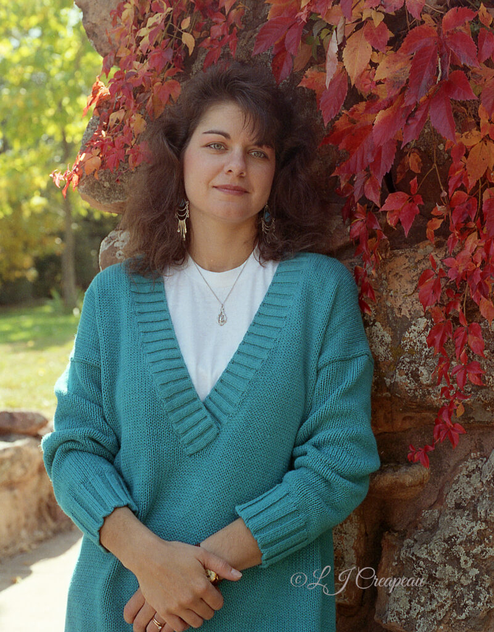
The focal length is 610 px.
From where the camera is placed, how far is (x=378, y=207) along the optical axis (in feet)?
5.88

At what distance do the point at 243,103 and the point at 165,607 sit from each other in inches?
53.7

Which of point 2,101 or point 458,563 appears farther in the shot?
point 2,101

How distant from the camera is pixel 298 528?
59.3 inches

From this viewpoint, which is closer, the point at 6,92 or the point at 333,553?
the point at 333,553

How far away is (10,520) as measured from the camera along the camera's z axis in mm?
3113

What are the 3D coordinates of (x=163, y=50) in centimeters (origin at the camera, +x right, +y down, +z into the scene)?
(-27, -85, 194)

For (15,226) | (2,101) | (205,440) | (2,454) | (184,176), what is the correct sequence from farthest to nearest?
(15,226), (2,101), (2,454), (184,176), (205,440)

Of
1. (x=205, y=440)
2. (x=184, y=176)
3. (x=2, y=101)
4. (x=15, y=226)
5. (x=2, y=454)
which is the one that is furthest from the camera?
(x=15, y=226)

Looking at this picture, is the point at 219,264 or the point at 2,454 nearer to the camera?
the point at 219,264

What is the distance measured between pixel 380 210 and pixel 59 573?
231 cm

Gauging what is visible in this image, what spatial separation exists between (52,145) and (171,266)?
37.9 ft

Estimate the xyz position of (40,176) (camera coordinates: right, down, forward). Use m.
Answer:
(-3.98, -2.68, 11.76)

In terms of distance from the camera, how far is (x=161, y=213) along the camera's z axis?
6.32 feet

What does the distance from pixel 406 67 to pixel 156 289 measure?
91 cm

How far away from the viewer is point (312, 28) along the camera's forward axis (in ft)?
5.95

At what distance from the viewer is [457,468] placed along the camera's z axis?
5.98 feet

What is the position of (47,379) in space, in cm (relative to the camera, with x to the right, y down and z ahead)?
(-197, 63, 605)

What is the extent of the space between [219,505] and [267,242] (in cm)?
78

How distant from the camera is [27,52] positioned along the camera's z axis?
398 inches

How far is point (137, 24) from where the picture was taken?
2072 millimetres

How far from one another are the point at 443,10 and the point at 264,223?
742 millimetres

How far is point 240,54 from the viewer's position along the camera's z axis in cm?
205
